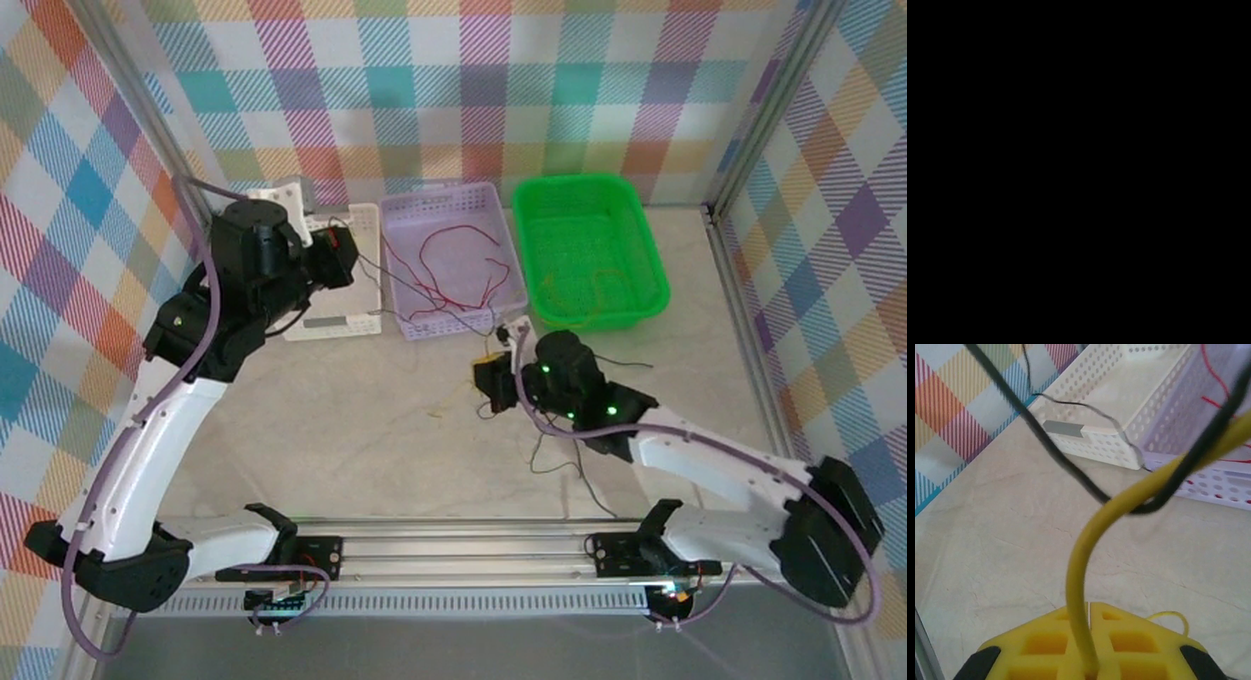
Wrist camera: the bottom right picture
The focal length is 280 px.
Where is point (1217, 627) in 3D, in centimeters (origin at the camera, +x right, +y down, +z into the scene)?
(12.0, 10.3, 24.2)

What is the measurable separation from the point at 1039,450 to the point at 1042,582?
276mm

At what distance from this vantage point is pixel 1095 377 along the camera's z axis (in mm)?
531

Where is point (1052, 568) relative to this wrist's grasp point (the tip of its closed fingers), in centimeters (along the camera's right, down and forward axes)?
(-4.1, 3.8, 26.4)

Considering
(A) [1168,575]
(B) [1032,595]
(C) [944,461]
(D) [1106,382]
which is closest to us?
(A) [1168,575]

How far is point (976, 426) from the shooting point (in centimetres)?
65.6

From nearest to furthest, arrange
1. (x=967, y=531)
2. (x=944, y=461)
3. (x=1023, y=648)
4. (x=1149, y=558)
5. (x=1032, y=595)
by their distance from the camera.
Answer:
1. (x=1023, y=648)
2. (x=1149, y=558)
3. (x=1032, y=595)
4. (x=967, y=531)
5. (x=944, y=461)

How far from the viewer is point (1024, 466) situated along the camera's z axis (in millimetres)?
517

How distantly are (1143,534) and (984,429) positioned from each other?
519 mm

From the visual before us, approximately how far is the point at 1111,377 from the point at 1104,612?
559mm

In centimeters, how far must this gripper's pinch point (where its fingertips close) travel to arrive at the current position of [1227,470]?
20.0

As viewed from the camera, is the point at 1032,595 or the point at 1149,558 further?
the point at 1032,595

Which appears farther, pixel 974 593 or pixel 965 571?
pixel 965 571

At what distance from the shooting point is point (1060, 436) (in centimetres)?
41.6

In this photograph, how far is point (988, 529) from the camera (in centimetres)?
45.6

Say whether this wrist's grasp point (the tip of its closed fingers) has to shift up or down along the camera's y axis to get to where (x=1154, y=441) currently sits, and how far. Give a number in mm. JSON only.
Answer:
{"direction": "up", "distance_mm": 115}

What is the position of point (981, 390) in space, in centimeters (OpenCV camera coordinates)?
(-23.5, -28.1, 63.4)

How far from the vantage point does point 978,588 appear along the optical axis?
39.1 centimetres

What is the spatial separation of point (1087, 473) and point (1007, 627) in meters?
0.24

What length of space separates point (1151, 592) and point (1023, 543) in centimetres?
20.0

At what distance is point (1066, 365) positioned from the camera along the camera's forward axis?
761mm

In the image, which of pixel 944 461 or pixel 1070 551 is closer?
pixel 1070 551

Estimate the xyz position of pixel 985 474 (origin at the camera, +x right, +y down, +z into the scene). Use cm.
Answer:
(-19.9, -7.6, 56.2)

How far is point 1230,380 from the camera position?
41.0 centimetres

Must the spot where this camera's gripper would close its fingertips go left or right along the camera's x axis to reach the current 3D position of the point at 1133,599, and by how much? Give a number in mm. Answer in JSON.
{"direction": "right", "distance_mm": 51}

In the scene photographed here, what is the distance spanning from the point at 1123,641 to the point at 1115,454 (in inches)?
12.95

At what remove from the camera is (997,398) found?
66.5cm
